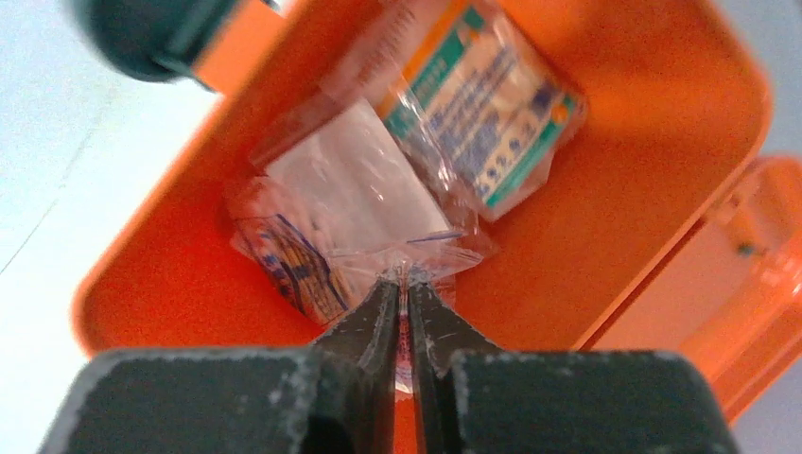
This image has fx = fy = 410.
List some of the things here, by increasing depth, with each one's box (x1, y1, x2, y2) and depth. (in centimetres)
- dark green plastic object: [70, 0, 237, 82]; 10.6 cm
- orange plastic bin: [74, 0, 771, 355]; 17.2 cm
- orange plastic bin: [584, 157, 802, 421]; 24.7 cm

